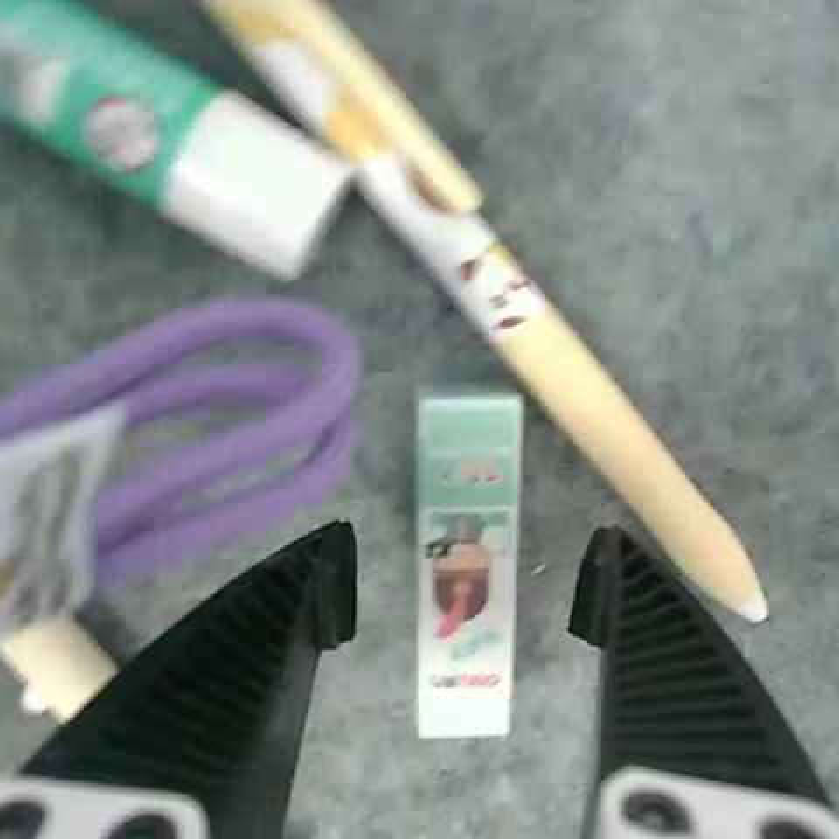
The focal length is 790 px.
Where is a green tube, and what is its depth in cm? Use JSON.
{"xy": [76, 97], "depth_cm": 10.8}
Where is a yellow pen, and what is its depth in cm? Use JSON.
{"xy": [546, 334], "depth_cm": 12.6}
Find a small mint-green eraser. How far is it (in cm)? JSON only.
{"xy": [471, 603], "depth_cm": 13.8}
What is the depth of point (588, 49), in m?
0.125
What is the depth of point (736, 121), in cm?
12.8
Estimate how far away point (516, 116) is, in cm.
12.7
